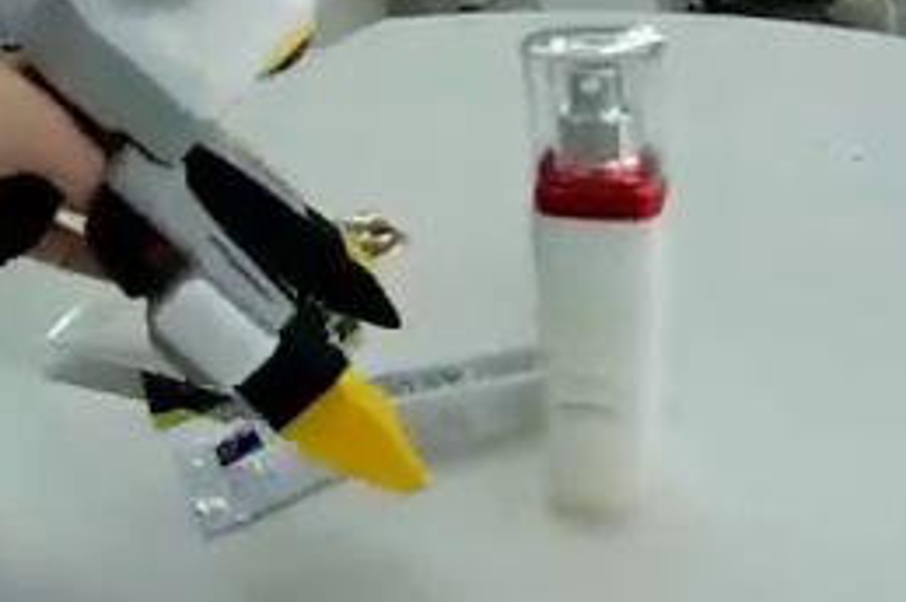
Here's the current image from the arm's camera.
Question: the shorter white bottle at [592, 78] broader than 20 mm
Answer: Yes.

